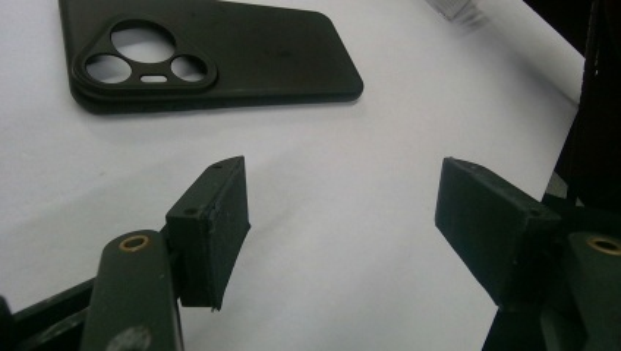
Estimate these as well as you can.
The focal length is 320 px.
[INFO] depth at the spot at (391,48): 26.9 centimetres
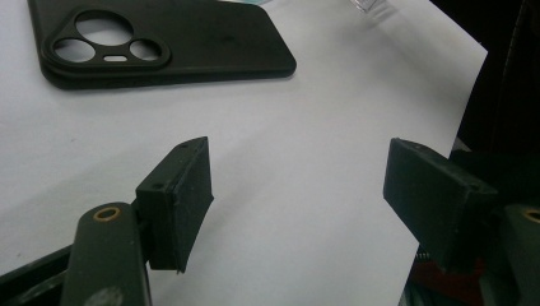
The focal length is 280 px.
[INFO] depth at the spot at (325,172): 19.1 centimetres
